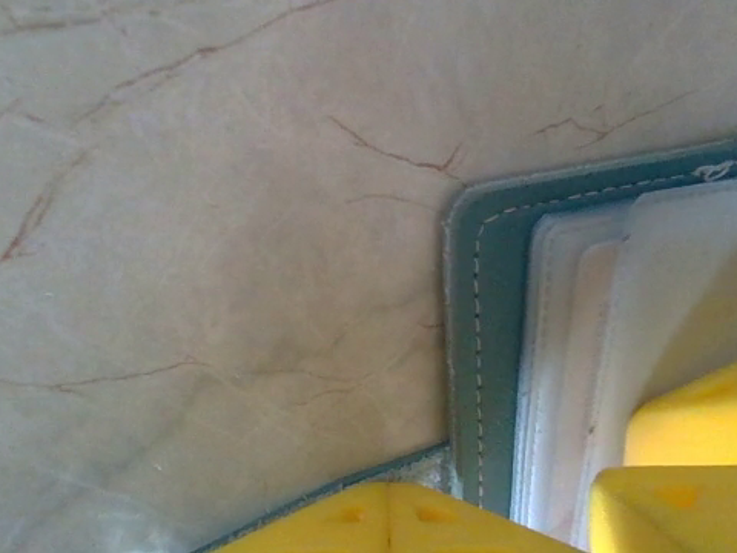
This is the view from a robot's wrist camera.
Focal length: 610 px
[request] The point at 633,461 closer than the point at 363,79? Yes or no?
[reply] No.
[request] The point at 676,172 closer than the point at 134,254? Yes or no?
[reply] No.
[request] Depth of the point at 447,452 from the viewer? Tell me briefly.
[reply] Seen from the camera, the point at 447,452 lies at a depth of 9.3 cm.
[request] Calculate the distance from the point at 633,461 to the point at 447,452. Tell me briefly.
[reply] Between the point at 633,461 and the point at 447,452, the distance is 3.1 cm.
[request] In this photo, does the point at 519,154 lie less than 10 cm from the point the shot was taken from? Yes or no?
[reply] Yes.
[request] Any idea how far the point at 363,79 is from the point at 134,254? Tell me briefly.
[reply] The straight-line distance between the point at 363,79 and the point at 134,254 is 3.2 cm.
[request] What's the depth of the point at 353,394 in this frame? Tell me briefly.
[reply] The estimated depth of the point at 353,394 from the camera is 8.4 cm.
